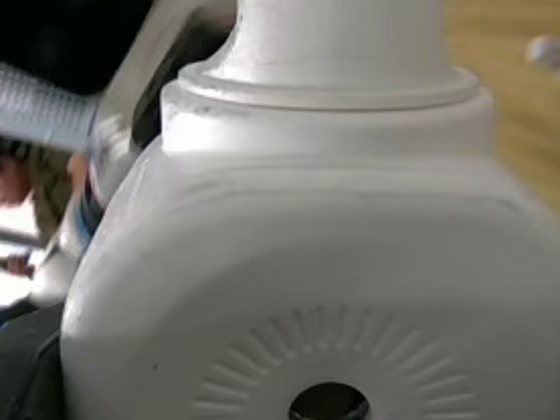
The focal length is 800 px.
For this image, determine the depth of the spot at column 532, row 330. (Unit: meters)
0.076 m.
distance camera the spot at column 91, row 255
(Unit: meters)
0.078 m.
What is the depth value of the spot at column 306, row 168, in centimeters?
7.5 cm.
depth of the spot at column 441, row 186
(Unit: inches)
2.9 in.
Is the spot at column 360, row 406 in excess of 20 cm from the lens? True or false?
False.
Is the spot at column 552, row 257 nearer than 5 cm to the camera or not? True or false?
False.
